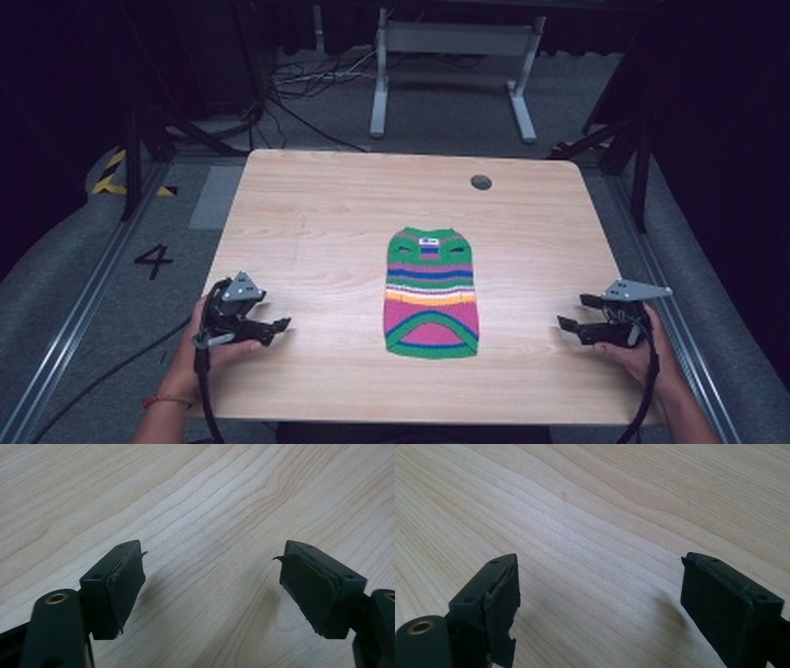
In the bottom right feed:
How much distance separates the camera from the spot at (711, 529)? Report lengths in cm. 13.5
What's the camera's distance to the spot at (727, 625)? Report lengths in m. 0.073
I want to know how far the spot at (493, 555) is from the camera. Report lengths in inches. 4.9
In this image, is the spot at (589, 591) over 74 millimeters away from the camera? yes
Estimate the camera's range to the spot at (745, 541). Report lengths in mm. 132
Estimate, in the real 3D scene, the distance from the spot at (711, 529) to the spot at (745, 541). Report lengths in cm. 1.8
